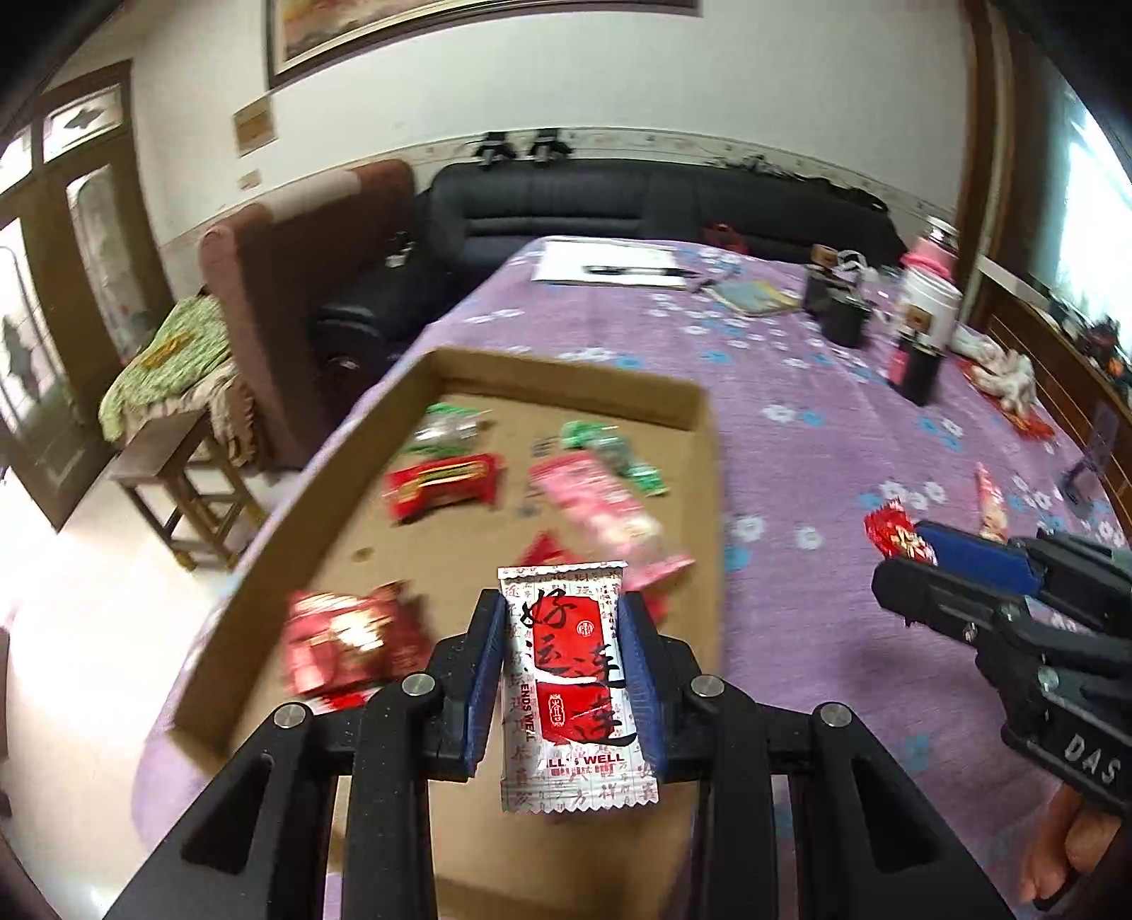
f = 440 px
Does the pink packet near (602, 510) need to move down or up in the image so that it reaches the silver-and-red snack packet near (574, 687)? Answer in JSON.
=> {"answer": "down"}
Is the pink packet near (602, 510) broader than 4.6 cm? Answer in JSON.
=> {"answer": false}
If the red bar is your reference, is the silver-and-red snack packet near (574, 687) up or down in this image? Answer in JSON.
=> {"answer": "down"}
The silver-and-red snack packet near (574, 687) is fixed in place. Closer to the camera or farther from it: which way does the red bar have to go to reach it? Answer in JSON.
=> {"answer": "closer"}
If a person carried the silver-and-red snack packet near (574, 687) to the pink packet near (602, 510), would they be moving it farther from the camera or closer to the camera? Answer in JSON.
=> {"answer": "farther"}
